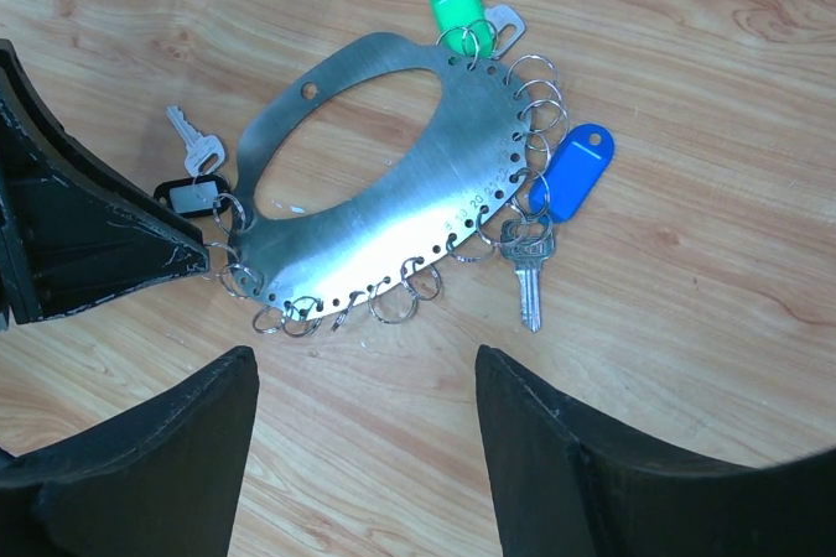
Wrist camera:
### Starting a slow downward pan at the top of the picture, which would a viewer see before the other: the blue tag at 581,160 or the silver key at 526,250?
the blue tag

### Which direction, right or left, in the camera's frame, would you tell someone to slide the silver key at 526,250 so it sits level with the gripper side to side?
left

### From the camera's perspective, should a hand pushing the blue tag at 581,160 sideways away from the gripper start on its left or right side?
left

